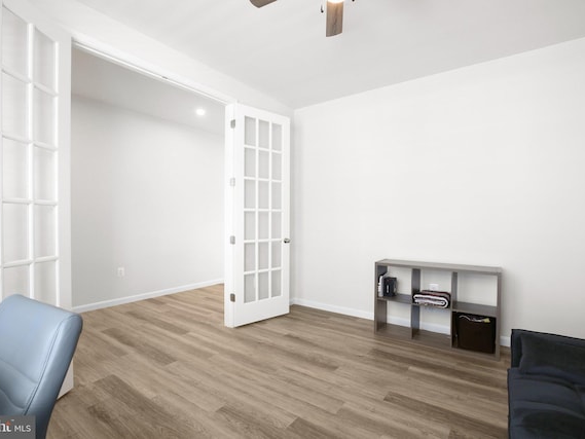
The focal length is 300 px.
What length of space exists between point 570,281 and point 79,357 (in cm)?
419

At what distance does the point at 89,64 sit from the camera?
9.83 feet

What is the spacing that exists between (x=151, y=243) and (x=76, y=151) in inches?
60.9

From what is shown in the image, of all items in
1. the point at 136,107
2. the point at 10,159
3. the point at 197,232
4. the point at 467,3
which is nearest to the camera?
the point at 10,159

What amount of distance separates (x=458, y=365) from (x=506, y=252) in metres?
1.14

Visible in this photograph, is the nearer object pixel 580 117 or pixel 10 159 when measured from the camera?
pixel 10 159

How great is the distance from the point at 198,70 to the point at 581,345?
3.57 metres

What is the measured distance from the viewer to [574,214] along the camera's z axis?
254cm

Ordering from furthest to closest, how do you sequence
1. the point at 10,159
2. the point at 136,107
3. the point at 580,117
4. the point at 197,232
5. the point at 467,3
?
the point at 197,232, the point at 136,107, the point at 580,117, the point at 467,3, the point at 10,159

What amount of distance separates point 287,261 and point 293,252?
1.48 ft

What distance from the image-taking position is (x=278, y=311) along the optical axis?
371 cm

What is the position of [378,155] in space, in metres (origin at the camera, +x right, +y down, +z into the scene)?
(1.01, -0.75, 3.55)

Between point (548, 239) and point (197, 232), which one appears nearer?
point (548, 239)

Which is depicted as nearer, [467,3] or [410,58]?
[467,3]

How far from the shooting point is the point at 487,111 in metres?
2.90

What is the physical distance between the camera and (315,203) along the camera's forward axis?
13.4 feet

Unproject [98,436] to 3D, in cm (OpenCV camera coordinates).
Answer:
(-106, 118, 166)

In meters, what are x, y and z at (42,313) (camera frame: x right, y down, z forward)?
(-0.84, 0.32, 1.02)

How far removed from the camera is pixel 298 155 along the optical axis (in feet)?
13.9

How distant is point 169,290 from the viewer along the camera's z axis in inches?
188

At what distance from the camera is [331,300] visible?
3925mm

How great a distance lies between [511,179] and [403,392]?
6.94 ft

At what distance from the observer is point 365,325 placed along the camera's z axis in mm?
3421
